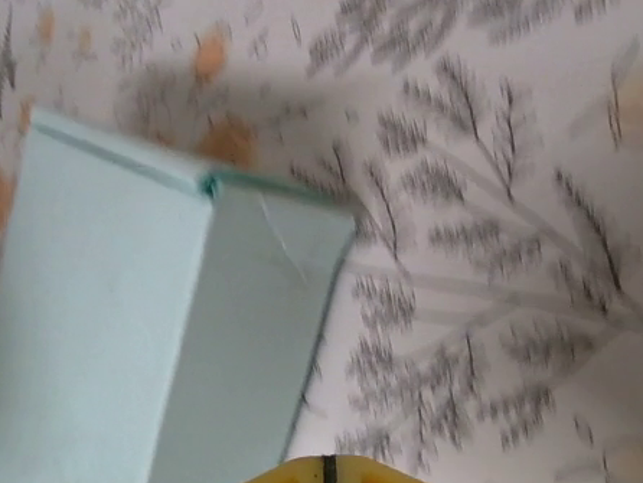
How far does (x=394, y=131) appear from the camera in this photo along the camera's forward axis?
143 mm

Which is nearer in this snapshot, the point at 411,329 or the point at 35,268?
the point at 411,329

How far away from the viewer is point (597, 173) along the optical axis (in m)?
0.111

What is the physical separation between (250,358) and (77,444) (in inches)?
2.17

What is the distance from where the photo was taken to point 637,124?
108 millimetres

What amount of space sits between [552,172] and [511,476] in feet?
0.210

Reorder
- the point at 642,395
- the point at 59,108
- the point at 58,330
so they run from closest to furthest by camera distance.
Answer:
the point at 642,395
the point at 58,330
the point at 59,108

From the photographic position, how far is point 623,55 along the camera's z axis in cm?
11.1

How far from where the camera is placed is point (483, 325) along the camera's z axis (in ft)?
0.403

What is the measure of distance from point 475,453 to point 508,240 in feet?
0.155

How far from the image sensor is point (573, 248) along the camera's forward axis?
11.3cm

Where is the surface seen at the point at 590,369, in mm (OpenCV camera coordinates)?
(53, 25, 108)

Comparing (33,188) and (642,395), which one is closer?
(642,395)

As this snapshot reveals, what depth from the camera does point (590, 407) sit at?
107 mm

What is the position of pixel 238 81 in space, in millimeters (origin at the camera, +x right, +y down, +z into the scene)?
(-26, -51, 182)

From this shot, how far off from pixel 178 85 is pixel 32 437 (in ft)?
0.411

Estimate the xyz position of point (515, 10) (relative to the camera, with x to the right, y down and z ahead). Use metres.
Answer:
(0.043, -0.051, 0.126)

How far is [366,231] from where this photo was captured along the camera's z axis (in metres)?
0.146

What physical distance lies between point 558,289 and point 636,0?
0.058m

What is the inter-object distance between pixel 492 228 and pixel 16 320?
0.146 metres

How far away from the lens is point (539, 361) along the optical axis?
114 mm

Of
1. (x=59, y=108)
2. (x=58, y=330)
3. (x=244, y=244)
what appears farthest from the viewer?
(x=59, y=108)

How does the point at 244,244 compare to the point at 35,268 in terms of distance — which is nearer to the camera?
the point at 244,244
